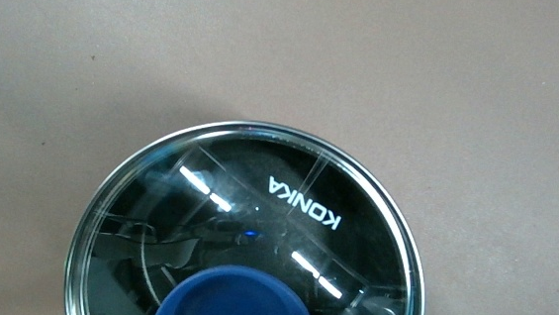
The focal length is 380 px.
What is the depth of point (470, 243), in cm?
26.3
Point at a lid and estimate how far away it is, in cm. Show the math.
Position in the image: (262, 197)
Edges: (75, 233), (417, 255)
Span in pixels = √((417 - 75)² + (255 - 233)²) = 343 px
Actual span ≈ 15.8 cm
Depth = focal length · actual span / span in pixels = 380 · 15.8 / 343 = 17.5 cm
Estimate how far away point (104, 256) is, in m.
0.188
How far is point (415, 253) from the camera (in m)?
0.171
